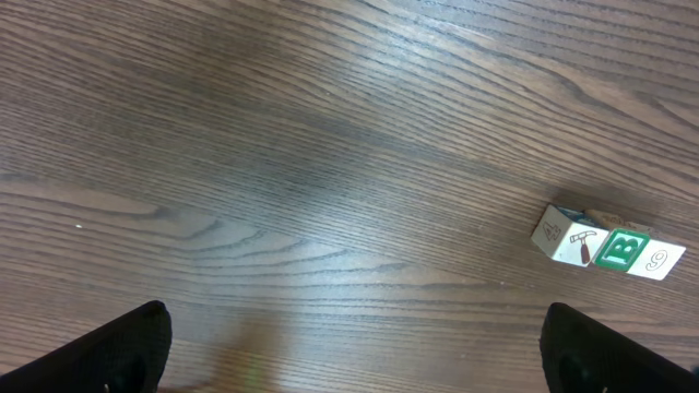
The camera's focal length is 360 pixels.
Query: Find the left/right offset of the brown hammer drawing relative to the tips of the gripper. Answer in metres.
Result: Roughly 0.158 m to the right for the brown hammer drawing.
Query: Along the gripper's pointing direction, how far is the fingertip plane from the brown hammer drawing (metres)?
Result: Still 0.130 m.
